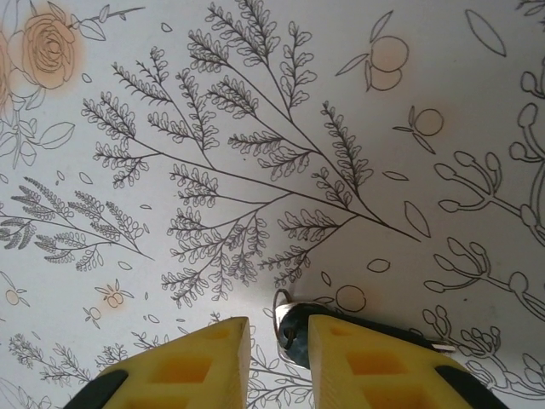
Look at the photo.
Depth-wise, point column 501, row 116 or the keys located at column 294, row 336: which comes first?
Point column 501, row 116.
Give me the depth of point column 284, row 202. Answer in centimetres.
About 10.2 centimetres.
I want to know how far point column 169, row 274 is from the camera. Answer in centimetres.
About 12.3 centimetres.
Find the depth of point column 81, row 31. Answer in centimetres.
About 11.5 centimetres.
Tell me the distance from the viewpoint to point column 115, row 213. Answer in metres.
About 0.126 metres.
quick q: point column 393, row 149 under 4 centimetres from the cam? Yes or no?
No.
